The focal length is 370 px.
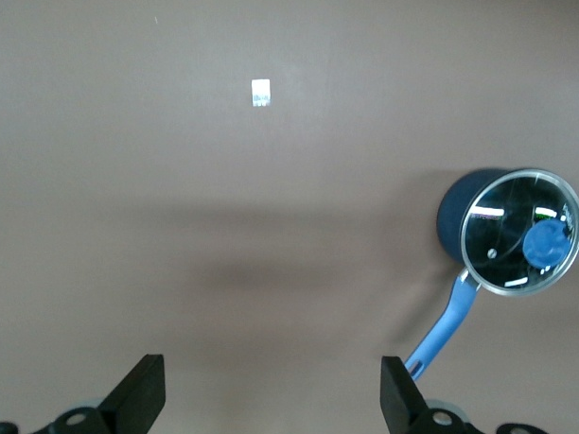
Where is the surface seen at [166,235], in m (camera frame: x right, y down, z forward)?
(-0.179, 0.028, 0.539)

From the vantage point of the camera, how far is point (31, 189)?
515 millimetres

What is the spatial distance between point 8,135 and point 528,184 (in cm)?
69.3

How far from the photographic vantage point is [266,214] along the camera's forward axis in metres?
0.54

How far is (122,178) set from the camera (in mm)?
519

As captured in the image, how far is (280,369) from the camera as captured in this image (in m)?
0.59

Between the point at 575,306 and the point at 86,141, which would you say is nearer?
the point at 86,141

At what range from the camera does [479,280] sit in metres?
0.49

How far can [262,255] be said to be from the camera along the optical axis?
0.55 metres

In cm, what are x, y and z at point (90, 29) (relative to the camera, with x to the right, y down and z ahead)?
(-25.7, -24.2, 48.0)

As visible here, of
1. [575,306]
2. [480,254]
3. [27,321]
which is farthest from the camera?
[575,306]

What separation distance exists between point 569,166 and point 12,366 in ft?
2.99

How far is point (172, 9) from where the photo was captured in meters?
0.48

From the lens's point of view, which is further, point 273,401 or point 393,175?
point 273,401

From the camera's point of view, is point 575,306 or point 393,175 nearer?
point 393,175

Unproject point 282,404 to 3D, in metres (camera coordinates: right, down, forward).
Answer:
(-0.012, 0.315, 0.607)

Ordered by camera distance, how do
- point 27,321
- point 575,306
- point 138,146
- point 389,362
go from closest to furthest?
point 389,362
point 138,146
point 27,321
point 575,306

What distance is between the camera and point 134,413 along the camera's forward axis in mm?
124

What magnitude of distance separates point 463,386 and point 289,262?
0.38 m

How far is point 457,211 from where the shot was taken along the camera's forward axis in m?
0.49

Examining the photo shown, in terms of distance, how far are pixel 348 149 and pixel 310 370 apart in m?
0.36

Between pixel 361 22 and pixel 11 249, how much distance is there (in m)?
0.59

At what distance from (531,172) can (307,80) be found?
1.038 ft
